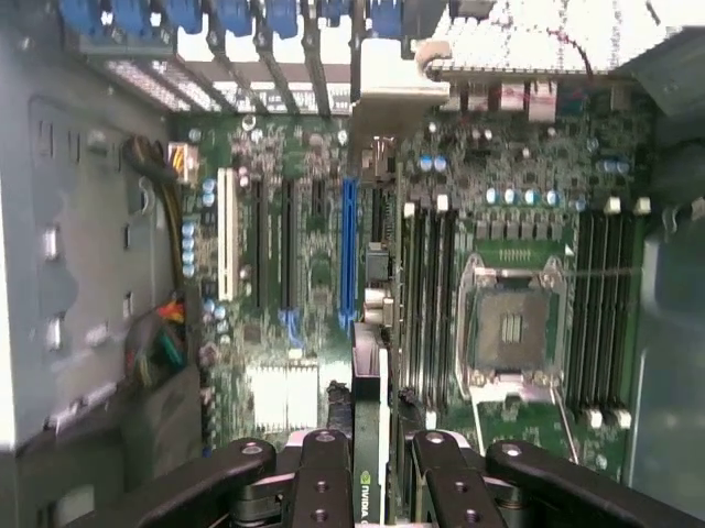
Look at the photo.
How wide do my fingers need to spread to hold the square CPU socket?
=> The span of the square CPU socket from edge to edge is 5.0 centimeters.
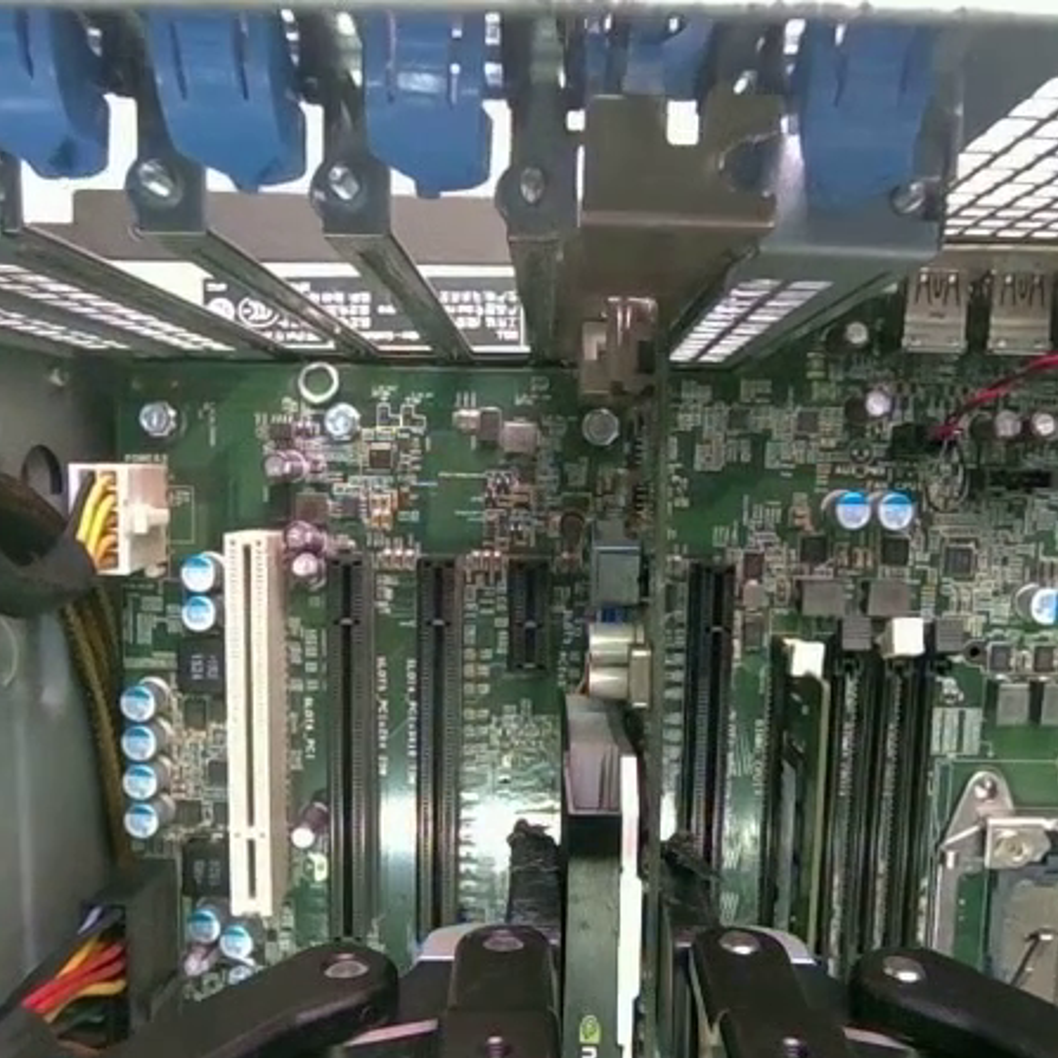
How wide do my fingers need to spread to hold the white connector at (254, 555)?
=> The span of the white connector at (254, 555) from edge to edge is 1.3 centimeters.
